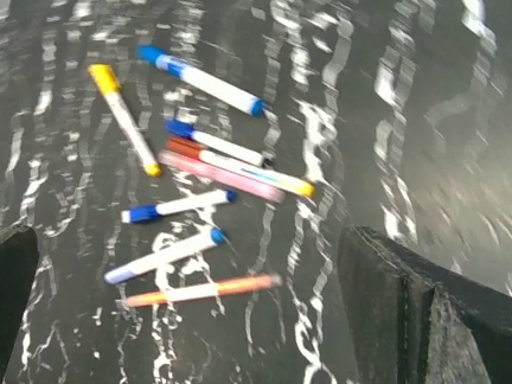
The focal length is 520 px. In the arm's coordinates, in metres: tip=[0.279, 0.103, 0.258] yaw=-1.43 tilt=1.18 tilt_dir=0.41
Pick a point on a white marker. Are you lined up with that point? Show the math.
White marker: at (190, 247)
Spot straight below the gripper: (389, 267)
Gap right in the image ≈ -0.161 m
Gap up in the image ≈ 0.023 m
Image right, in the arm's axes = (cos(yaw), sin(yaw)) = (cos(-1.43), sin(-1.43)) = (0.140, -0.990)
Image up, in the arm's axes = (-sin(yaw), cos(yaw)) = (0.990, 0.140)
Move = gap right × image right + gap up × image up = -0.161 × (0.140, -0.990) + 0.023 × (0.990, 0.140) = (0.000, 0.163) m
Goal = tip + move = (0.279, 0.103) + (0.000, 0.163) = (0.279, 0.266) m
Length of the move = √(0.000² + 0.163²) = 0.163 m
Lined up (within 0.02 m)? 0.163 ≥ 0.02, so no
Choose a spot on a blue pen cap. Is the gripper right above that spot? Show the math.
Blue pen cap: at (180, 128)
Spot straight below the gripper: (389, 267)
Gap right in the image ≈ -0.164 m
Gap up in the image ≈ 0.125 m
Image right, in the arm's axes = (cos(yaw), sin(yaw)) = (cos(-1.43), sin(-1.43)) = (0.140, -0.990)
Image up, in the arm's axes = (-sin(yaw), cos(yaw)) = (0.990, 0.140)
Move = gap right × image right + gap up × image up = -0.164 × (0.140, -0.990) + 0.125 × (0.990, 0.140) = (0.101, 0.180) m
Goal = tip + move = (0.279, 0.103) + (0.101, 0.180) = (0.380, 0.283) m
Length of the move = √(0.101² + 0.180²) = 0.206 m
Lined up (within 0.02 m)? 0.206 ≥ 0.02, so no
